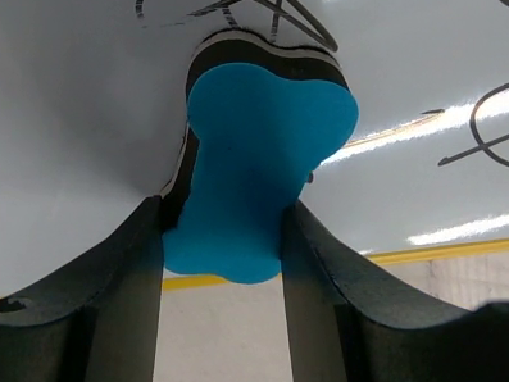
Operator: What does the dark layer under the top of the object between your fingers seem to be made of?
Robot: It looks like soft foam or felt.
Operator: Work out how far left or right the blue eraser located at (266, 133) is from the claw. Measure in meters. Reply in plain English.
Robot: I'd say 0.010m to the right.
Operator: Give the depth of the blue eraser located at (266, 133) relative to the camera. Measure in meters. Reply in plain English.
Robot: Approximately 0.121m.
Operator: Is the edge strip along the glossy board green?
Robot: No, it's yellow.
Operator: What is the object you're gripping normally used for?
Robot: It is normally used for wiping marker off a whiteboard.
